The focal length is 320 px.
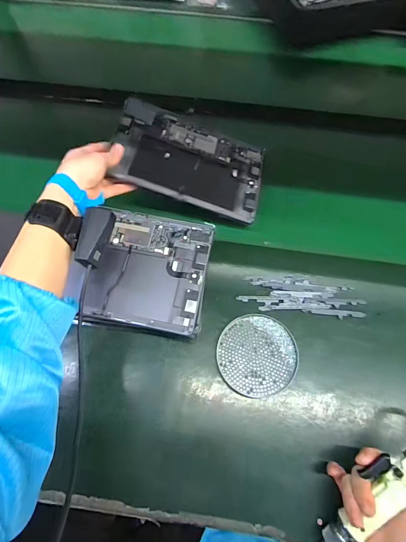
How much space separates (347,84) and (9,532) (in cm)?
109.7

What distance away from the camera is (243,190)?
552mm

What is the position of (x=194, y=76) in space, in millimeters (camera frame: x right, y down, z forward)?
(-29, -640, 1057)

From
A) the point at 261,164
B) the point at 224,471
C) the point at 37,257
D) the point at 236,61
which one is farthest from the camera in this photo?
the point at 236,61

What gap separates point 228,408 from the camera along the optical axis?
44.9 centimetres

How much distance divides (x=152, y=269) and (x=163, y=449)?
0.812ft

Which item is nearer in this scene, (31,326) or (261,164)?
(31,326)

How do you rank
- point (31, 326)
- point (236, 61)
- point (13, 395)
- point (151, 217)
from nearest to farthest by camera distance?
point (13, 395) → point (31, 326) → point (151, 217) → point (236, 61)

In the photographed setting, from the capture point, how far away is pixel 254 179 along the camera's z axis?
0.567m

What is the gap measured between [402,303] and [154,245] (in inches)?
15.46

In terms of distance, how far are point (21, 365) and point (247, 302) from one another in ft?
1.050

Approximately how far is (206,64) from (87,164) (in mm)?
812

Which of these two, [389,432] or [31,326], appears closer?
[31,326]

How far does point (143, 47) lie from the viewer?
1.017 metres

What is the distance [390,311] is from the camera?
49.9 cm

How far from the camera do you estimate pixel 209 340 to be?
470mm

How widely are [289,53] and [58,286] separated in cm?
93.5

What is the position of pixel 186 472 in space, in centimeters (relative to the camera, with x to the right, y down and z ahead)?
(-2.1, 26.6, 42.5)

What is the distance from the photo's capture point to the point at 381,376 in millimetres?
472

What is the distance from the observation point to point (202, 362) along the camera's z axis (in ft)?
1.515

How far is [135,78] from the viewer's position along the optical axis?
42.58 inches

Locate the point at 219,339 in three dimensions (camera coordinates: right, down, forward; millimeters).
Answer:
(24, 100, 470)

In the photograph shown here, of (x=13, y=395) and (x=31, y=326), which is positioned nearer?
(x=13, y=395)
